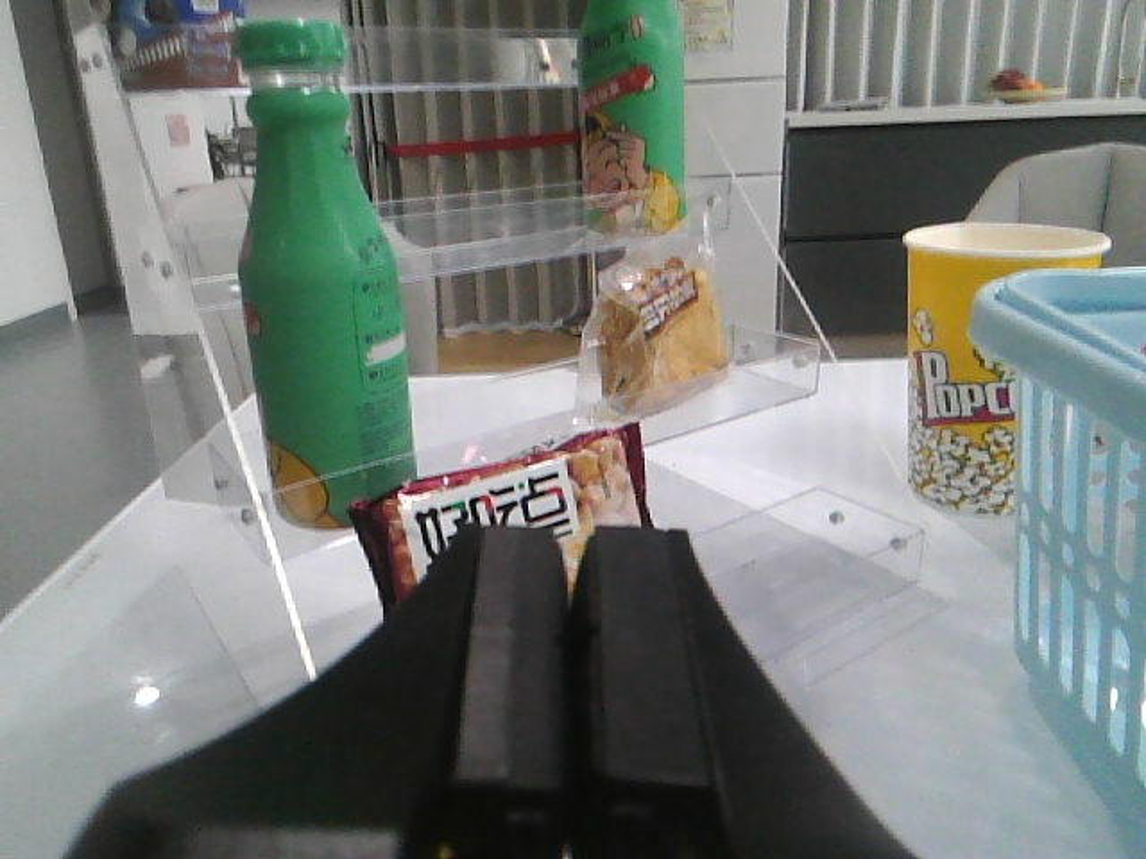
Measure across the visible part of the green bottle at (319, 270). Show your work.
Physical size ≈ 6.3 cm
Opposite edges: (239, 282), (394, 260)
Size in the image = √((394 - 239)² + (282 - 260)²) = 157 px
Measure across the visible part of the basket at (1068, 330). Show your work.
Physical size ≈ 20.6 cm
Opposite edges: (1058, 271), (1058, 731)
Size in the image = 731 - 271 = 460 px
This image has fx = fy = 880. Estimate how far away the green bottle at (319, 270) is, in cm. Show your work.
Distance = focal length · physical size / size in the image = 880 · 6.3 / 157 = 35.3 cm
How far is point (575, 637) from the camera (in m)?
0.095
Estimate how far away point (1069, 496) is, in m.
0.354
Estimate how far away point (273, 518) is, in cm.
38.1
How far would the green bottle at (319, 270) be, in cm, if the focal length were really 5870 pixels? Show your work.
Distance = focal length · physical size / size in the image = 5870 · 6.3 / 157 = 235.5 cm
